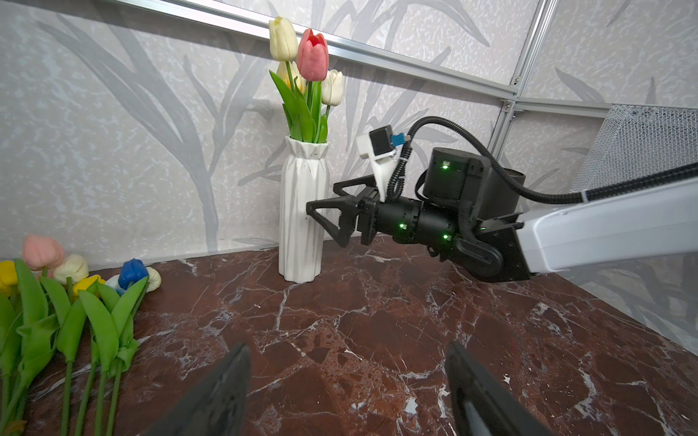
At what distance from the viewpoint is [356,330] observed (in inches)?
15.11

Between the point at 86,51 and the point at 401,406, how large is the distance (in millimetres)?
613

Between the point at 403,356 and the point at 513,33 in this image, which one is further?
the point at 513,33

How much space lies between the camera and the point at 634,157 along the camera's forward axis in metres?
0.518

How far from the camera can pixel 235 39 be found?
40.9 centimetres

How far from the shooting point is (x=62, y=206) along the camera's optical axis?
39.6 centimetres

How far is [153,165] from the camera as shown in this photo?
0.430 m

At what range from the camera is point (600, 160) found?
53.2 centimetres

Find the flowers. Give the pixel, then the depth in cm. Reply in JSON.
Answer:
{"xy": [75, 302], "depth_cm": 31.3}

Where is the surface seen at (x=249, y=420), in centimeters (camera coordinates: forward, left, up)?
(26.3, 10.6, -20.5)

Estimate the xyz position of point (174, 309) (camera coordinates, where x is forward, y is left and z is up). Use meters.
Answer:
(0.369, 0.262, -0.130)

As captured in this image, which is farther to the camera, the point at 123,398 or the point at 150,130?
the point at 150,130

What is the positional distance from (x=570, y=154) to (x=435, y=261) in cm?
44.8

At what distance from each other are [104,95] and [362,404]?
1.793ft

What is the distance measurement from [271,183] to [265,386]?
1.186 ft

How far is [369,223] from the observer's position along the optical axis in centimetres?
33.0

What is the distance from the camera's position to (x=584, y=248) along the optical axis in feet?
0.766

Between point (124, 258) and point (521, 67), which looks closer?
point (124, 258)
